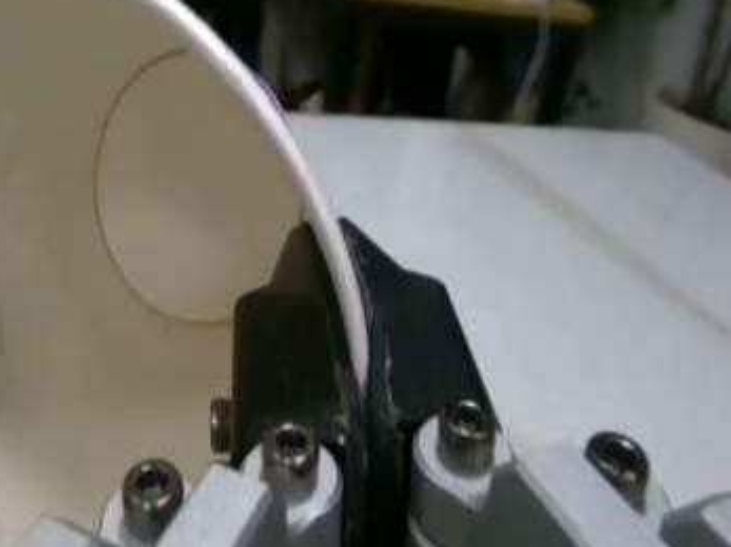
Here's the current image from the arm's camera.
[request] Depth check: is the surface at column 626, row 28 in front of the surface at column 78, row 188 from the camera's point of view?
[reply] No
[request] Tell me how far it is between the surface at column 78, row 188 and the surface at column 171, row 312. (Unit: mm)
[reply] Close to 34 millimetres.
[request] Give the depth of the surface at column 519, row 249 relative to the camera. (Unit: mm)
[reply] Around 711 millimetres.
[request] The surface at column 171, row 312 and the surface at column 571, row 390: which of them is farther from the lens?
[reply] The more distant is the surface at column 571, row 390.
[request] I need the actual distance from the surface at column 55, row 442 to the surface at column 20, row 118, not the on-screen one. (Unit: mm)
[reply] 60 millimetres
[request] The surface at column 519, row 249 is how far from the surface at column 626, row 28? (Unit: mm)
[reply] 2720 millimetres
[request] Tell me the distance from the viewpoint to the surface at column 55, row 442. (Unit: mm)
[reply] 158 millimetres.
